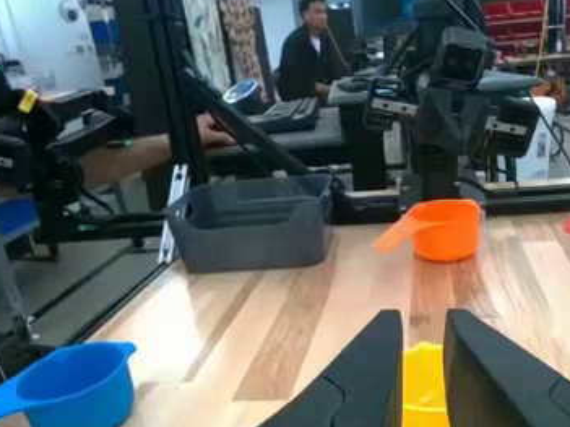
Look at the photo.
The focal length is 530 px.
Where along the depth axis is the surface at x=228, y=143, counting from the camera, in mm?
850
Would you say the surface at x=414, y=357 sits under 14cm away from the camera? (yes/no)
No
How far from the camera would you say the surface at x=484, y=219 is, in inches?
26.9
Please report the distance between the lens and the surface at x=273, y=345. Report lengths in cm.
47.3
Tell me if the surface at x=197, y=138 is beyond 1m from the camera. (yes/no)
No
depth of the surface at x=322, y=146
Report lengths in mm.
1205
